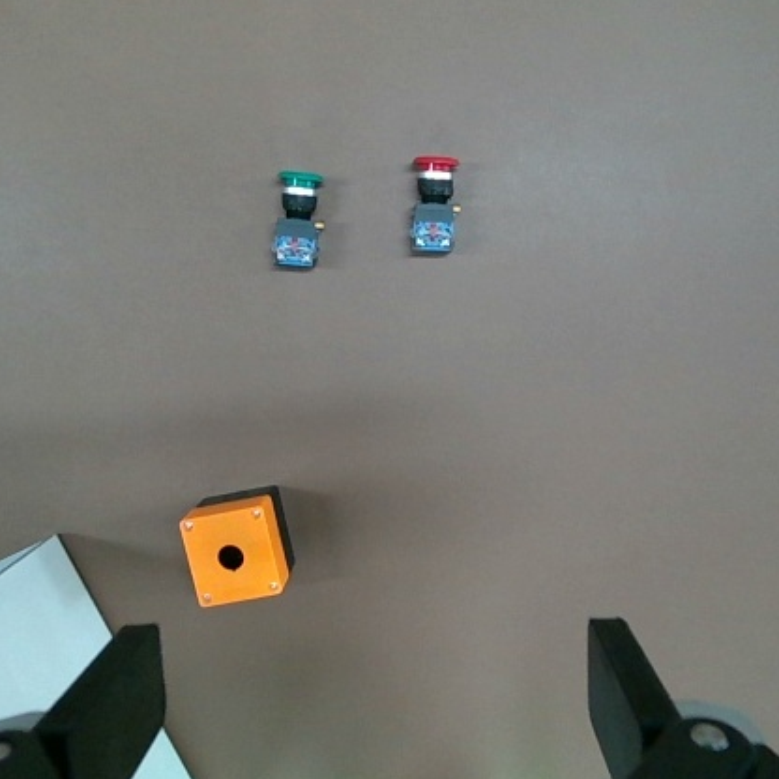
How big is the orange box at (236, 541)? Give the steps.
True size ≈ 9.0 cm
Edge pixels: (226, 495), (249, 598)
Apparent size = √((249 - 226)² + (598 - 495)²) = 106 px
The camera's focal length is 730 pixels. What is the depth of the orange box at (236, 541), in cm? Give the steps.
Depth = focal length × true size / apparent size = 730 × 9.0 / 106 = 62.0 cm
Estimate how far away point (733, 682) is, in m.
0.682
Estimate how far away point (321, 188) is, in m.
0.624
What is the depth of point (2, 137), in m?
0.621
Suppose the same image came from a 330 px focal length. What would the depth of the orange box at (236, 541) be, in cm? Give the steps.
Depth = focal length × true size / apparent size = 330 × 9.0 / 106 = 28.0 cm
